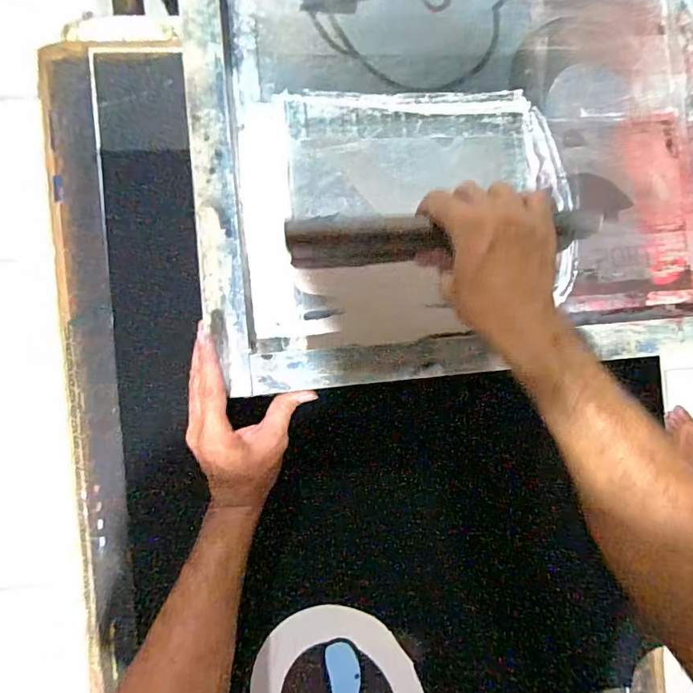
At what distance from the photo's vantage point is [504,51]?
481mm

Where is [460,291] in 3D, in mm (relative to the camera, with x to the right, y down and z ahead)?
(84, -39, 328)

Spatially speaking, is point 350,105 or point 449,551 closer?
point 350,105

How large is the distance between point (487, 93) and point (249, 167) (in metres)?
0.26

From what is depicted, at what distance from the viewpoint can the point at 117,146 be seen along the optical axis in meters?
0.49

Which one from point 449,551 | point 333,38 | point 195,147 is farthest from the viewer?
point 449,551

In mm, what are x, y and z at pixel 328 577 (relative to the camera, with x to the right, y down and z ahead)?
(-19, 280, 548)

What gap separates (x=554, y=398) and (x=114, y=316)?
409 millimetres

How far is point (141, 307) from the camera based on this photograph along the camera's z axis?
0.49 meters

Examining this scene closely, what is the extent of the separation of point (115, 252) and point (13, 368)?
48.31 inches

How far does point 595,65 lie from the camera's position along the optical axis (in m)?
0.48

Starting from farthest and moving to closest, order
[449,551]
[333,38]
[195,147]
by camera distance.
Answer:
[449,551] > [333,38] > [195,147]

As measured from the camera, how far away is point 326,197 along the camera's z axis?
18.31 inches

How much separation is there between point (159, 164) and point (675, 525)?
53.3cm

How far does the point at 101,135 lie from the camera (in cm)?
48.4

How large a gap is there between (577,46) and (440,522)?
557 millimetres

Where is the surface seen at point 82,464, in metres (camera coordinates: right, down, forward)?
(-0.250, 0.115, 0.463)

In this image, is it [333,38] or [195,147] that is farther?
[333,38]

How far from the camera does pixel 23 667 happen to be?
4.247 feet

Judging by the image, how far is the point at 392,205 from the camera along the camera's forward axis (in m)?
0.47

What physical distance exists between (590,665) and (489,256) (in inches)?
19.33

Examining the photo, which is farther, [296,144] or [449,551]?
[449,551]

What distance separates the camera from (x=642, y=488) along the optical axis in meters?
0.26
